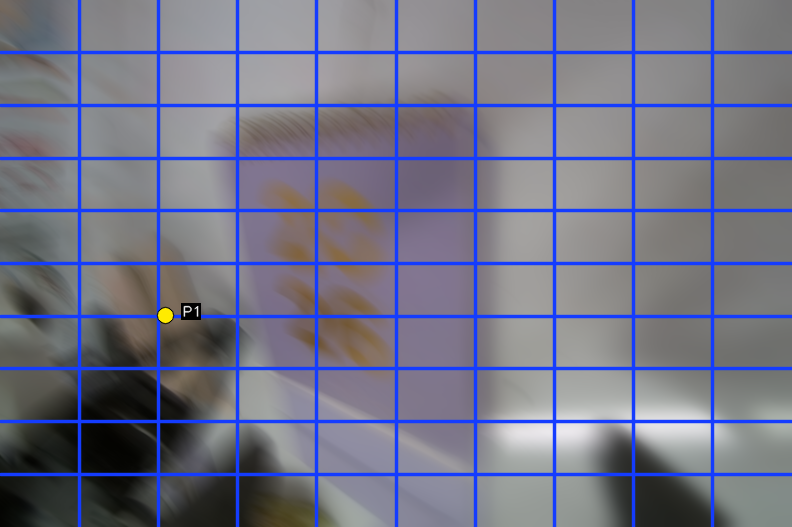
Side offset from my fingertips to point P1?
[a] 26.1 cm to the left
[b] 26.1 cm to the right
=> a
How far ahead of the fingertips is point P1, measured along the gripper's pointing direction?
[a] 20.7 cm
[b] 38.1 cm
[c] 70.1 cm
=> a
